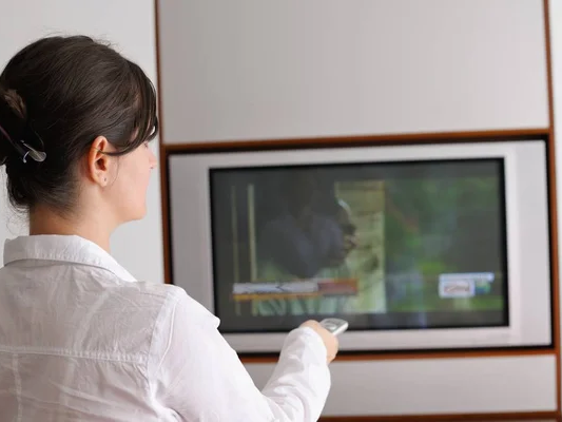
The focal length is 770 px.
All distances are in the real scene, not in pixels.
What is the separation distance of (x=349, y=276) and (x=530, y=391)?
59 centimetres

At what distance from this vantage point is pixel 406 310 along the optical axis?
2.21 metres

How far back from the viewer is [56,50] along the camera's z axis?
767 millimetres

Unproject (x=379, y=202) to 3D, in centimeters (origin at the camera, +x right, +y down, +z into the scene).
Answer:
(28, -3, 221)

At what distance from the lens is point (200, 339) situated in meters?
0.72

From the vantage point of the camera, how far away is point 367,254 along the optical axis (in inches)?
87.1

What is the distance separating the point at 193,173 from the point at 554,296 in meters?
1.07

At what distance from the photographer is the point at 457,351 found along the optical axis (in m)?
2.18

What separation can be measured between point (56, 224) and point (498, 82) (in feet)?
5.40

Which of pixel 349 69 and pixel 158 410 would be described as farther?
pixel 349 69

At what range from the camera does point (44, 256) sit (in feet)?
2.49

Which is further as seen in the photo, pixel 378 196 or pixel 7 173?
pixel 378 196

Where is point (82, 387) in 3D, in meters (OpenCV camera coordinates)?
(-0.18, 0.16, 0.71)

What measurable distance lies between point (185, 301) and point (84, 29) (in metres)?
0.92

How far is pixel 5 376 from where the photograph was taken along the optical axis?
28.7 inches

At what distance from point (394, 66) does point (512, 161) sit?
42 cm

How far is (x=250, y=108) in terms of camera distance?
2.19m

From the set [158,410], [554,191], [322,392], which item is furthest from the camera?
[554,191]

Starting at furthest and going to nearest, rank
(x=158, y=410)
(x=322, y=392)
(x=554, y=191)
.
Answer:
(x=554, y=191), (x=322, y=392), (x=158, y=410)

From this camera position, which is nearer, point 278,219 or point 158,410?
point 158,410

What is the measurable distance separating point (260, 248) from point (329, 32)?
645 mm

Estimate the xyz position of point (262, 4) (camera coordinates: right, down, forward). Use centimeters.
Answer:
(-5, -58, 219)

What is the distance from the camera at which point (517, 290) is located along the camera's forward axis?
7.09ft
